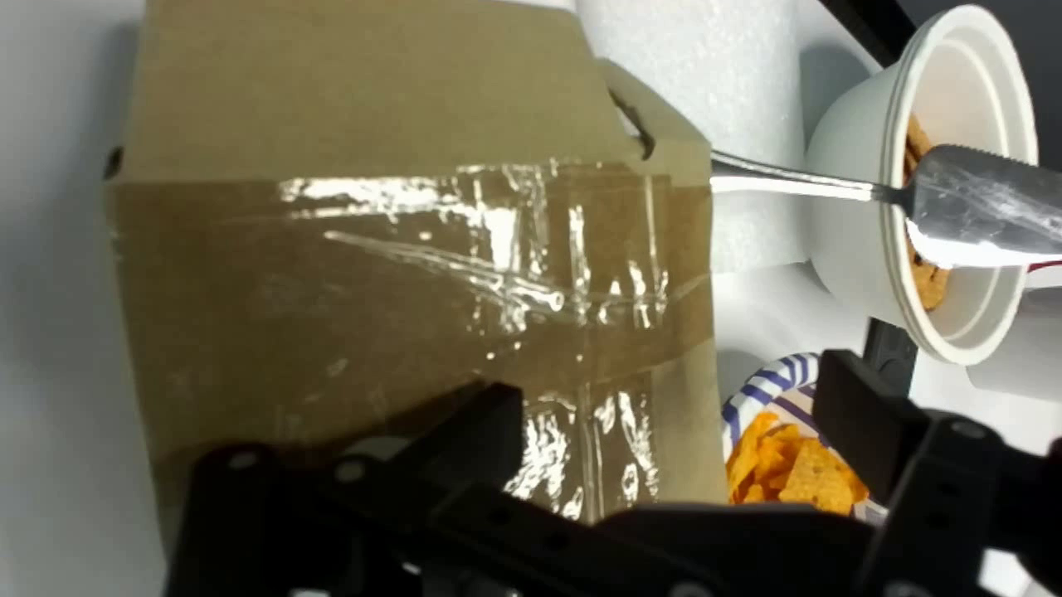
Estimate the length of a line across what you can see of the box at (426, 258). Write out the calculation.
True size ≈ 13.1 cm
Opposite edges: (116, 268), (709, 250)
Apparent size = √((709 - 116)² + (268 - 250)²) = 593 px
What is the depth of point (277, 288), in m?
0.108
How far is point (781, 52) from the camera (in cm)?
25.3
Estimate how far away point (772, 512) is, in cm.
9.5
